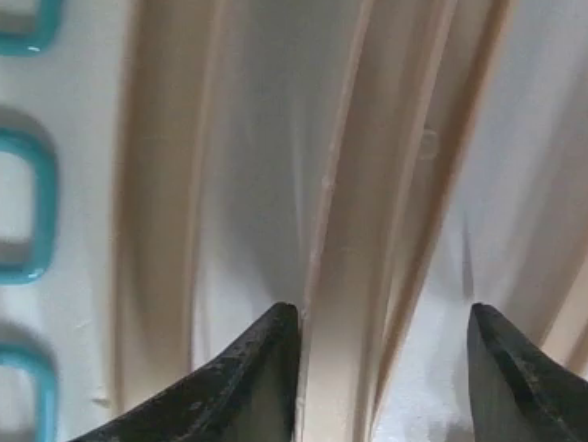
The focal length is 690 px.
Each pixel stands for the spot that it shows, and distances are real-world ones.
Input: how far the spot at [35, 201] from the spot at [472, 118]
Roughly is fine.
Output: 4 inches
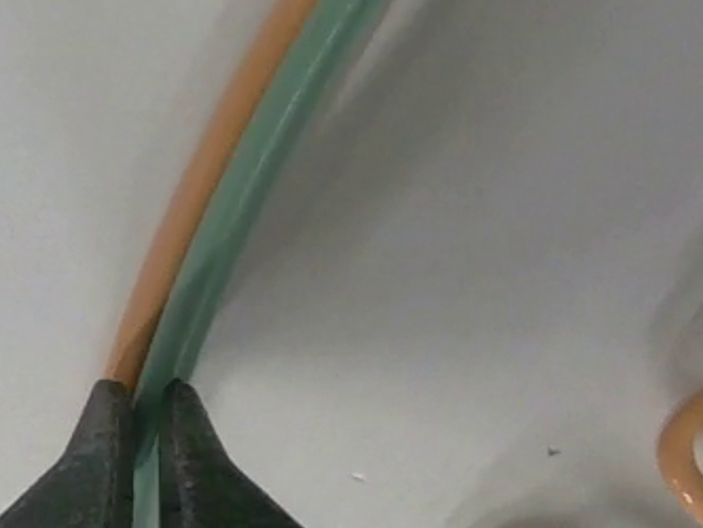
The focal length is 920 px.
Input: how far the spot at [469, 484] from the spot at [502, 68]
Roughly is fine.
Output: 3 inches
